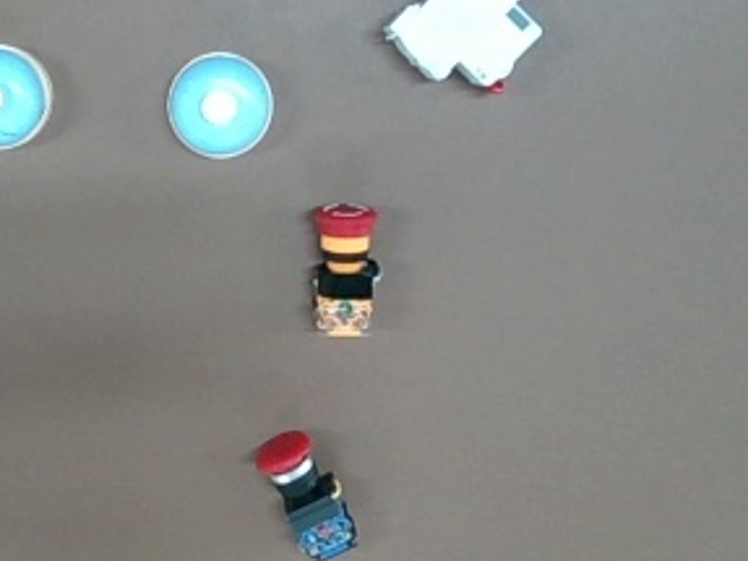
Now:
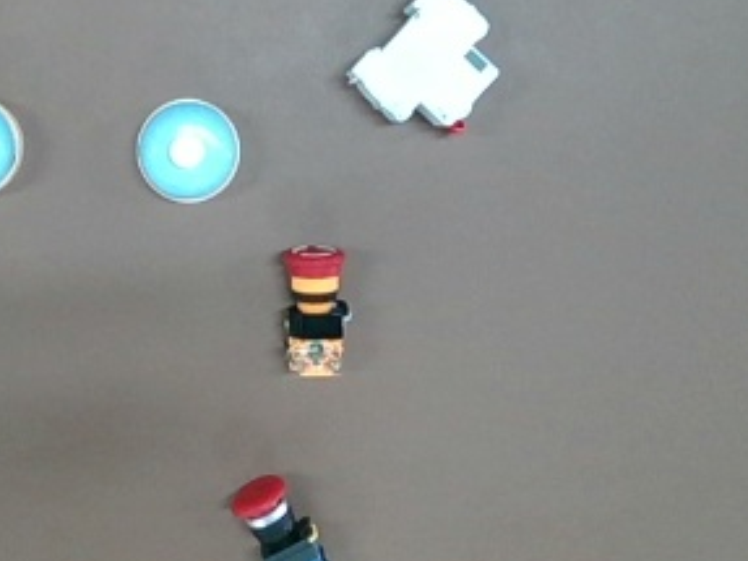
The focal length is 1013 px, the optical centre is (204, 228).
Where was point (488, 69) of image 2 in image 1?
[531, 27]
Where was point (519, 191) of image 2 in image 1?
[557, 153]
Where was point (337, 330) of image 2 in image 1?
[367, 290]
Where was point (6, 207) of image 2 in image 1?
[35, 159]
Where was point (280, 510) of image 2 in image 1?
[304, 466]
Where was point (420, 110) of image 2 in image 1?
[459, 69]
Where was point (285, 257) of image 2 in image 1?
[316, 214]
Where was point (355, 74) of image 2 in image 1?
[393, 30]
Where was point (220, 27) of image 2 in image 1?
out of view
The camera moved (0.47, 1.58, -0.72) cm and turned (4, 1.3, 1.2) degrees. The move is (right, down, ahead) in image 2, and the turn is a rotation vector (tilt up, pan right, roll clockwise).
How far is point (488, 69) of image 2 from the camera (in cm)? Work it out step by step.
Same point in image 1: (531, 27)
Lens distortion: small
Corrected for the turn = (531, 27) rotated by (-4, -1.3, -1.2) degrees = (499, 94)
Disparity in y = 94 - 69 = 25 px
Pixels from centre = 94 - 228 = -134 px
Depth = (focal length * move down - pixels from centre * move ahead) / disparity = (1013 * 1.58 - (-134) * (-0.72)) / 25 = (1600.54 - 96.48) / 25 = 1504.06 / 25 = 60.2 cm
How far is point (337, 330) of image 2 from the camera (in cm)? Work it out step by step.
Same point in image 1: (367, 290)
Lens distortion: small
Corrected for the turn = (367, 290) rotated by (-4, -1.3, -1.2) degrees = (347, 358)
Disparity in y = 358 - 330 = 28 px
Pixels from centre = 358 - 228 = 130 px
Depth = (focal length * move down - pixels from centre * move ahead) / disparity = (1013 * 1.58 - 130 * (-0.72)) / 28 = (1600.54 - (-93.6)) / 28 = 1694.14 / 28 = 60.5 cm
